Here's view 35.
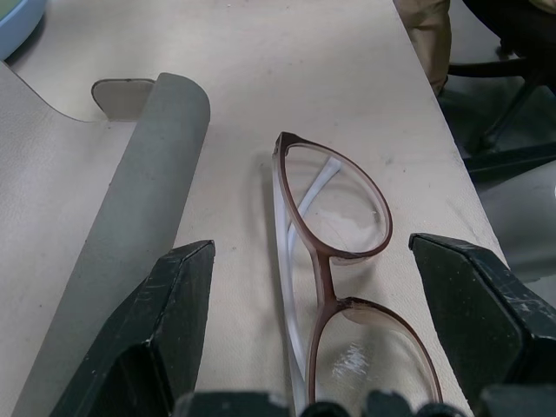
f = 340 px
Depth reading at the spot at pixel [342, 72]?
Roughly 0.181 meters
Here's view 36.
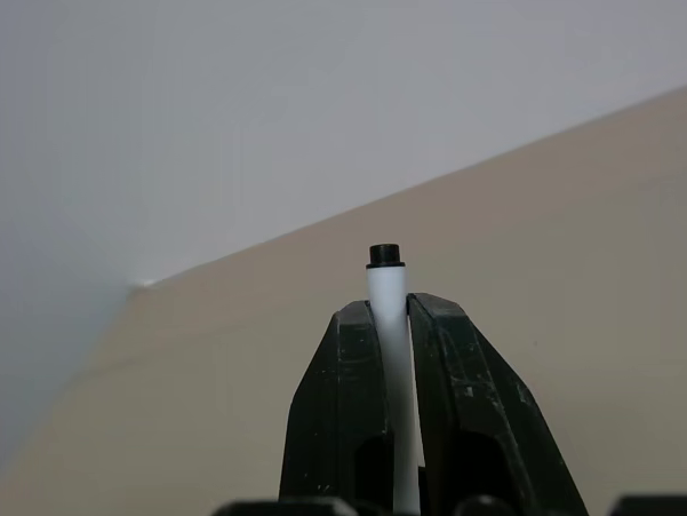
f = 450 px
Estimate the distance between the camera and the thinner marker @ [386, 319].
Roughly 0.095 meters
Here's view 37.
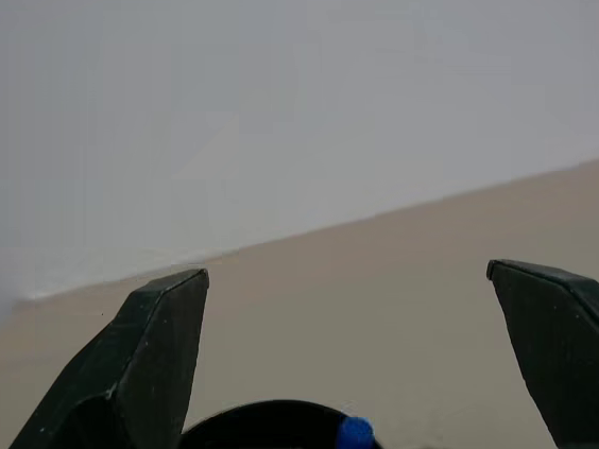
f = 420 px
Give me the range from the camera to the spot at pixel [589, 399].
Roughly 0.067 meters
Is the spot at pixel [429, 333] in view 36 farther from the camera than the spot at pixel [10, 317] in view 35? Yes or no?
No
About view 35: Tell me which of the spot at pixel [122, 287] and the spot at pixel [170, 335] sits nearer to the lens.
The spot at pixel [170, 335]
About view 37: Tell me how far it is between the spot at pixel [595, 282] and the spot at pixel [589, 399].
Roughly 0.021 meters
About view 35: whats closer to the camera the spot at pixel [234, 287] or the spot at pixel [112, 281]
The spot at pixel [112, 281]
